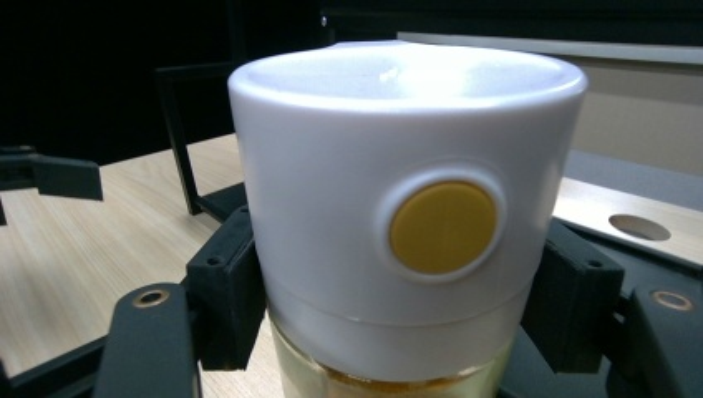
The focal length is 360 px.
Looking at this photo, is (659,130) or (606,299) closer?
(606,299)

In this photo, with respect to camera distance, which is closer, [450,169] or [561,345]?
[450,169]

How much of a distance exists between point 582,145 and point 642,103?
0.234 meters

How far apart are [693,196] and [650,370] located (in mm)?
1662

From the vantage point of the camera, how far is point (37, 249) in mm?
304

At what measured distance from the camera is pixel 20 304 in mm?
247

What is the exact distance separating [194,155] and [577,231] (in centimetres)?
46.7

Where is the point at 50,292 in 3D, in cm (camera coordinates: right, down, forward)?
(-21.7, 6.8, 25.8)

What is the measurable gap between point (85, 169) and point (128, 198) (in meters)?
0.213

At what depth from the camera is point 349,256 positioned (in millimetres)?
53

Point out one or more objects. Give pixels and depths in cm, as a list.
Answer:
- white lid (398, 199): 4.7 cm

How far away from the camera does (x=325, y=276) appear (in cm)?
5.7

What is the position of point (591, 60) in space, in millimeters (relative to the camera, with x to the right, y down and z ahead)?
(888, -513, 1324)

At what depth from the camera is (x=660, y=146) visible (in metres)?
1.254

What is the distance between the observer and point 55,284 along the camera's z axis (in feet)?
0.871

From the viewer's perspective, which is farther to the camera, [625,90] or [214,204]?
[625,90]

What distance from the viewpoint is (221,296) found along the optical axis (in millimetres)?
68

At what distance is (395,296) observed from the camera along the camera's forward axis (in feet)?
0.179
